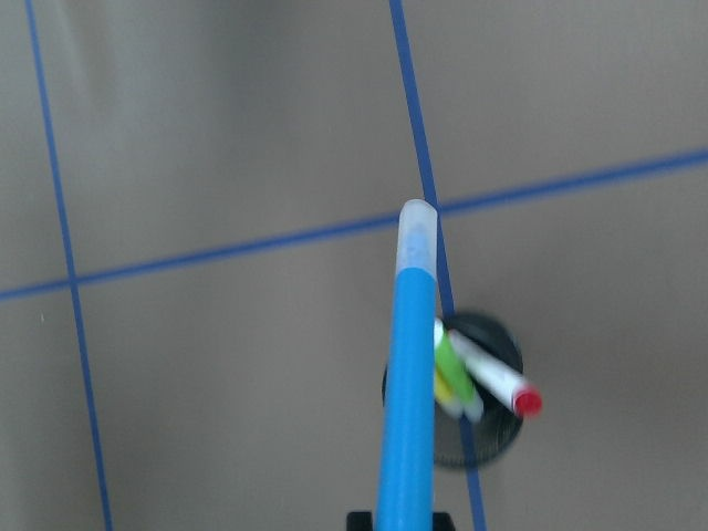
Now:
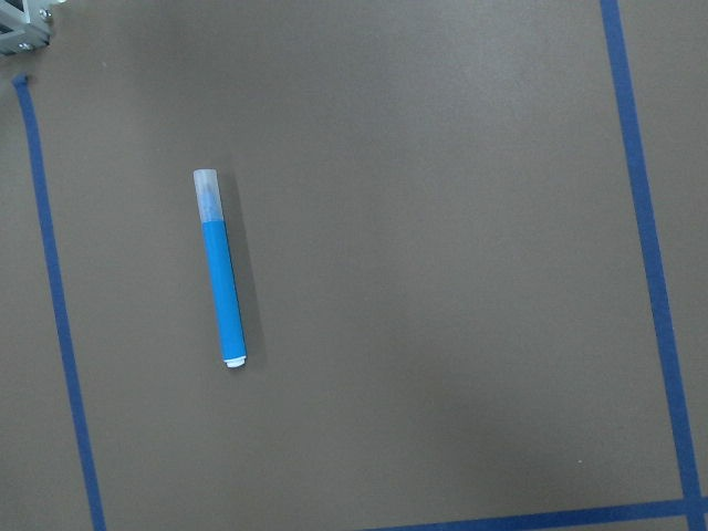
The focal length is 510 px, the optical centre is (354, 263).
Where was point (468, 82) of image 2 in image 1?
out of view
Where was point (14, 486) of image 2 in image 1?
[349, 159]
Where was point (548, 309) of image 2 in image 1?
out of view
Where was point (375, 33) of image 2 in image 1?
out of view
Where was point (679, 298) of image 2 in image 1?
out of view
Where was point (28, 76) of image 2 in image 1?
out of view
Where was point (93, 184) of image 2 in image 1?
out of view
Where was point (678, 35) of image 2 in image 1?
out of view
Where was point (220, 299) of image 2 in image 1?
out of view
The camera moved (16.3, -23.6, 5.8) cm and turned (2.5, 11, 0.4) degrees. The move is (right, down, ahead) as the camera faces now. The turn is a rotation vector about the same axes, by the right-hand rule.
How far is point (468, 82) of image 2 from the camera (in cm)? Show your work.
In image 1: out of view, so can't triangulate
Depth ~ 32.4 cm
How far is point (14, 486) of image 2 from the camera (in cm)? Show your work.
In image 1: (349, 159)
Lens distortion: small
Corrected for the turn = (349, 159) rotated by (-2.5, -11, -0.4) degrees = (249, 181)
Disparity in y = 181 - 486 = -305 px
Pixels from centre = 181 - 263 = -82 px
Depth = (focal length * move down - pixels from centre * move ahead) / disparity = (510 * (-23.6) - (-82) * 5.8) / (-305) = (-12036 - (-475.6)) / (-305) = -11560.4 / (-305) = 37.9 cm
